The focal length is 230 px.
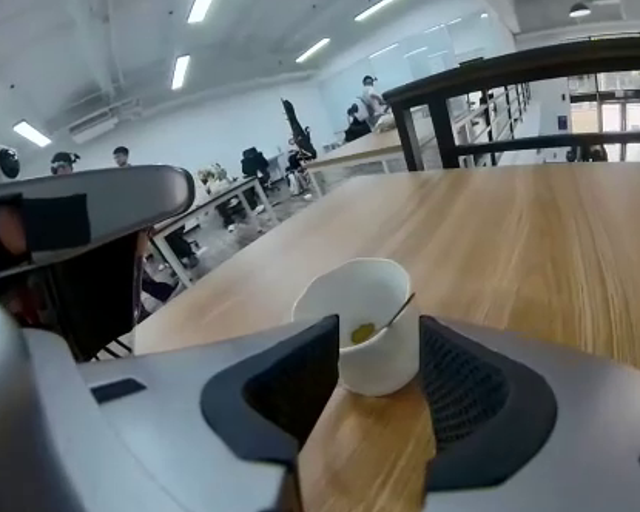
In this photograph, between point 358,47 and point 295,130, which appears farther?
point 358,47

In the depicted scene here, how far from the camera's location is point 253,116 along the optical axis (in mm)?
5265

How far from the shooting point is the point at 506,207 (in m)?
0.297

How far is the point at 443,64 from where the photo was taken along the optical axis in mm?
3239

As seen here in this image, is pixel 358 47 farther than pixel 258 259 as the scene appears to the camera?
Yes

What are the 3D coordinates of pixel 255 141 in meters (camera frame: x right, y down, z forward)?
(-1.752, -2.809, 5.512)

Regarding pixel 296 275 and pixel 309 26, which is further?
pixel 309 26

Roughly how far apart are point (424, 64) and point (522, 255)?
5.471 meters

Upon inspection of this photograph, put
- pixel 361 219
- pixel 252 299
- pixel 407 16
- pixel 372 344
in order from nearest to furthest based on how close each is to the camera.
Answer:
pixel 372 344, pixel 252 299, pixel 361 219, pixel 407 16

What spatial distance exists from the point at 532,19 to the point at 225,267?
7.044m

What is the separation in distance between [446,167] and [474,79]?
0.941 ft

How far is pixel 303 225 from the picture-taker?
60.9 cm

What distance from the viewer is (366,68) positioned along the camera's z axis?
14.434 ft

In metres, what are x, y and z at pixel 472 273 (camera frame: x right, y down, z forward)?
(0.180, 0.028, 0.242)

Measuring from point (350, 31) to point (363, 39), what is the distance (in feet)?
1.319

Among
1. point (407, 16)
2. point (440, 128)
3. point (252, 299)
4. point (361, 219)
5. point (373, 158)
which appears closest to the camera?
point (252, 299)

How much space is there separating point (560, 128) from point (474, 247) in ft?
23.100

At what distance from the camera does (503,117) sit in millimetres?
1643

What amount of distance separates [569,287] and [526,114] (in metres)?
4.986

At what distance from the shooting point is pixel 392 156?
1.088 meters

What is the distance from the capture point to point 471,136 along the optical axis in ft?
3.650

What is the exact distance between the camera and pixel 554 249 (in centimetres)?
19.4

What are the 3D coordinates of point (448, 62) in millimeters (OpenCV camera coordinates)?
(2427, -3899, 3168)
